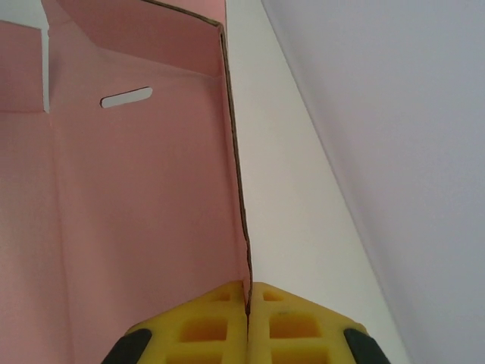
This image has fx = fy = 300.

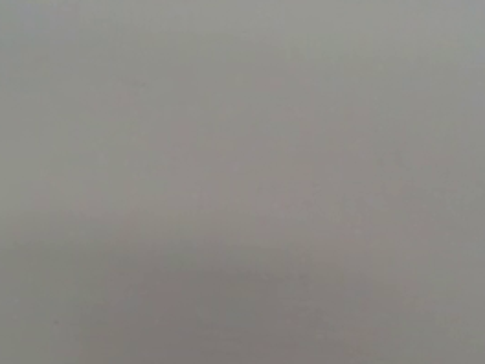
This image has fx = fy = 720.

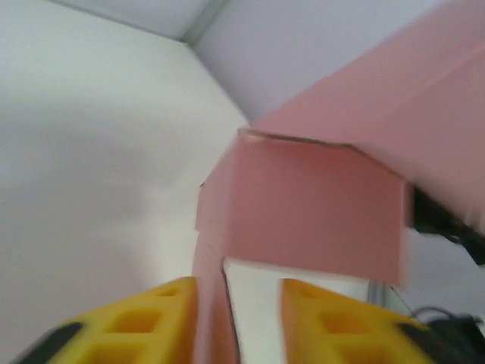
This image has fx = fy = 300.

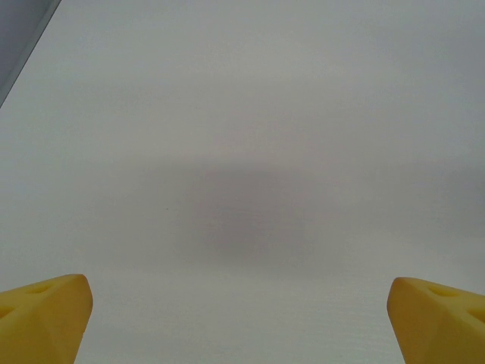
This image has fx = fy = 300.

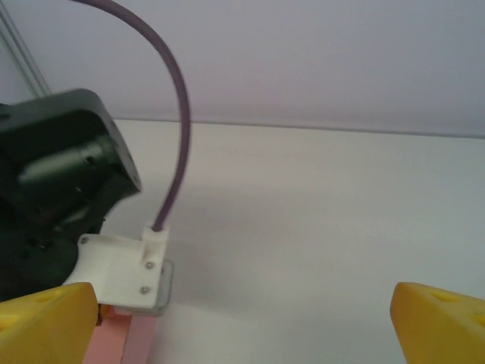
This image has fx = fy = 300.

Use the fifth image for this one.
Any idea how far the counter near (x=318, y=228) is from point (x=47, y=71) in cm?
A string stretched from the counter near (x=318, y=228) to point (x=47, y=71) would measure 81.6 centimetres.

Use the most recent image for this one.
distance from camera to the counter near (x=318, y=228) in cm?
Relative to the camera, the counter near (x=318, y=228) sits at a depth of 39.5 centimetres.

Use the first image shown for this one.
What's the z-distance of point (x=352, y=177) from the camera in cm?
The distance from the camera to point (x=352, y=177) is 53.3 centimetres.

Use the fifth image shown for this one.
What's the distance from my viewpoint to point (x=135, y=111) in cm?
In camera coordinates, point (x=135, y=111) has a depth of 78.9 centimetres.

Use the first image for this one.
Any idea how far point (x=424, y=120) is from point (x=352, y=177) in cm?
The distance of point (x=424, y=120) from point (x=352, y=177) is about 14.5 centimetres.

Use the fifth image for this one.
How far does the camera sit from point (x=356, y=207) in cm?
Seen from the camera, point (x=356, y=207) lies at a depth of 41.6 centimetres.

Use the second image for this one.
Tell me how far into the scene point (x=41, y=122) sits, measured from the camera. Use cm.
The range from the camera to point (x=41, y=122) is 32.3 centimetres.

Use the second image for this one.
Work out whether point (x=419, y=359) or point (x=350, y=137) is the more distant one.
Of point (x=419, y=359) and point (x=350, y=137), the one sitting further away is point (x=350, y=137).

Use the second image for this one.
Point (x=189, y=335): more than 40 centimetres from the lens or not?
no

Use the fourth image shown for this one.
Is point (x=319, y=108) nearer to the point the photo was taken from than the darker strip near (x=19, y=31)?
yes

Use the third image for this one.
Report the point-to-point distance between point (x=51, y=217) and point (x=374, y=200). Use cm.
Point (x=51, y=217) and point (x=374, y=200) sit about 25.5 centimetres from each other.

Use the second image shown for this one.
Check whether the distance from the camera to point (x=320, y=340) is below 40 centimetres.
yes

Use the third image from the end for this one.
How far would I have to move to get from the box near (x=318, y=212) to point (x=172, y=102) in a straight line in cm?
In the real scene, the box near (x=318, y=212) and point (x=172, y=102) are separated by 46.9 centimetres, point to point.

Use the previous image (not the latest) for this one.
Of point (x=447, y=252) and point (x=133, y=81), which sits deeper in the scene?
Ranking point (x=447, y=252) and point (x=133, y=81) by depth, the farther comes out as point (x=133, y=81).

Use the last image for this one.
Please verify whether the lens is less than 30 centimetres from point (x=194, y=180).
no

